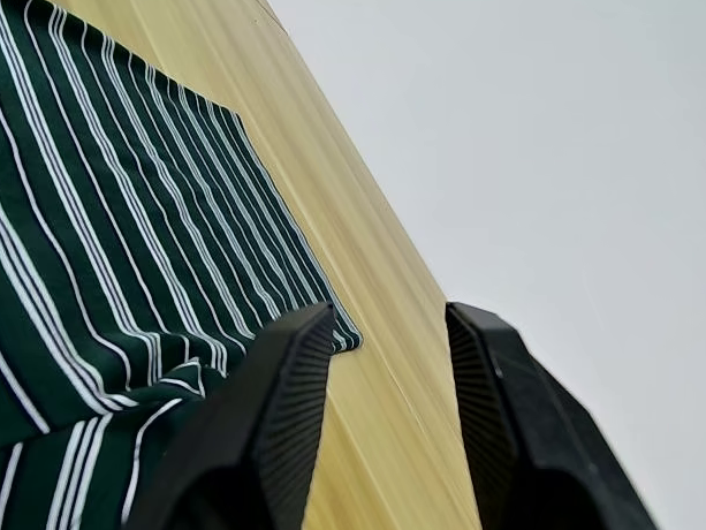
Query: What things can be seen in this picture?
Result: A dark green cloth with white stripes, a light wooden surface, a plain pale area beside it, and two black gripper fingers.
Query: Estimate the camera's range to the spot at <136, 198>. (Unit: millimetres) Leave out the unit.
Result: 216
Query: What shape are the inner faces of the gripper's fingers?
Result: They are ridged, with many thin parallel grooves running across them.
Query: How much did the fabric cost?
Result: Can't tell from the photo.
